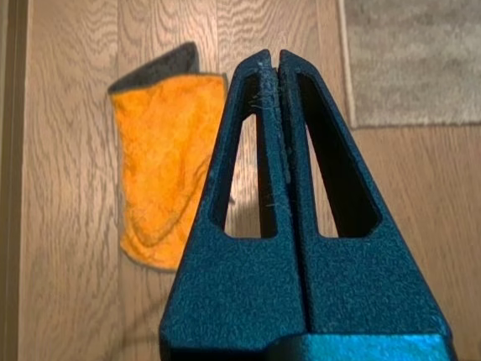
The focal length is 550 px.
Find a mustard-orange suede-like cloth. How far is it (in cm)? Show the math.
Position in the image: (169, 112)
Endpoints: (168, 78), (168, 269)
Apparent size = 269 - 78 = 191 px
True size ≈ 22.6 cm
Distance from the camera = focal length · true size / apparent size = 550 · 22.6 / 191 = 65.1 cm
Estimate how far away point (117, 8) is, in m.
0.70
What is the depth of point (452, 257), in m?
0.64
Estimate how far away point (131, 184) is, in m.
0.64
